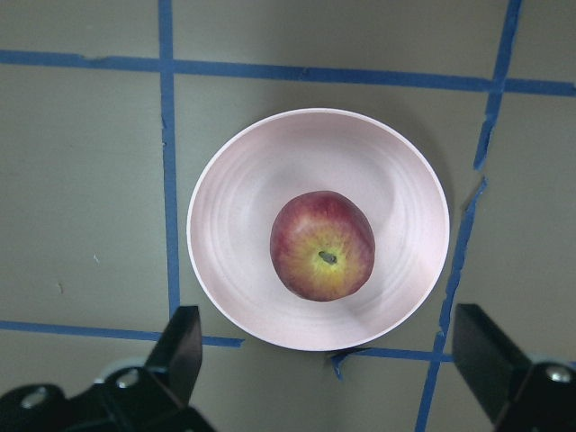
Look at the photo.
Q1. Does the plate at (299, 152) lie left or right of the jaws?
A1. The plate at (299, 152)? left.

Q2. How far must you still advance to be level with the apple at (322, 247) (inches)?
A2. About 4.4 inches, forward only.

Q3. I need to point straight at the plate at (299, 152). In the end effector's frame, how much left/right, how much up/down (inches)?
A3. You'd move 0.5 inches left and 2.0 inches up.

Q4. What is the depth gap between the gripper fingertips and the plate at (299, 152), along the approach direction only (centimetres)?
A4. 17.0 centimetres in the pointing direction.

